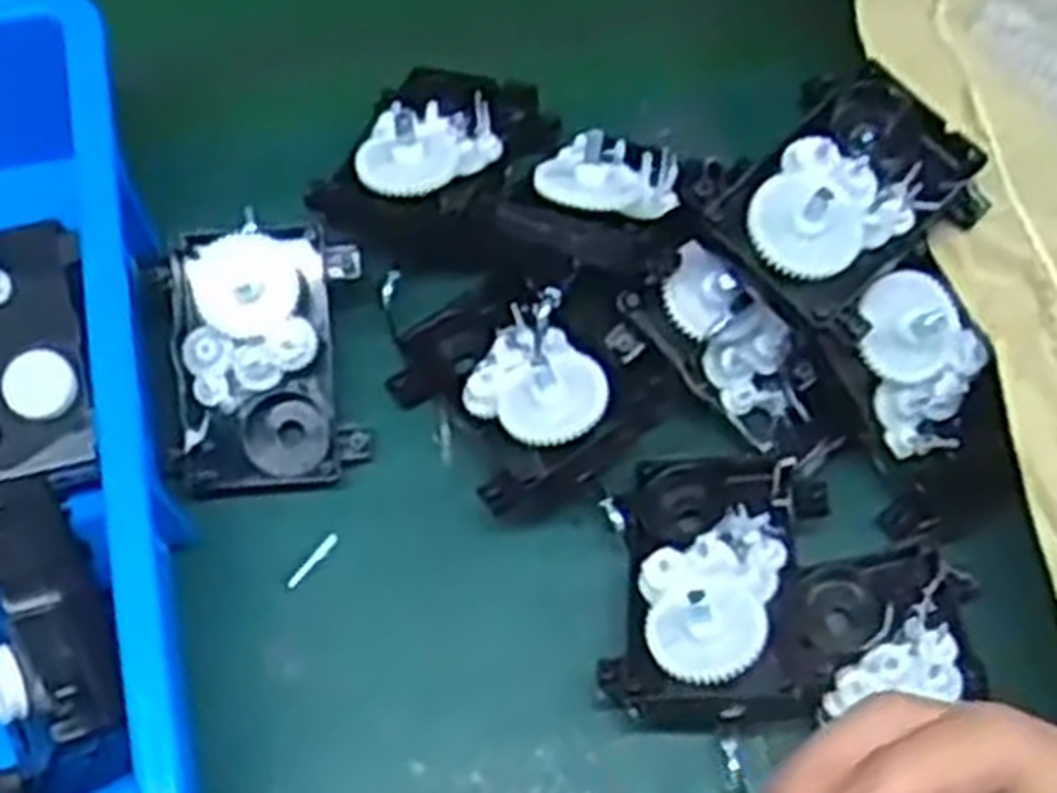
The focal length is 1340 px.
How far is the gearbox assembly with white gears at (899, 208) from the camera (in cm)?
48.8
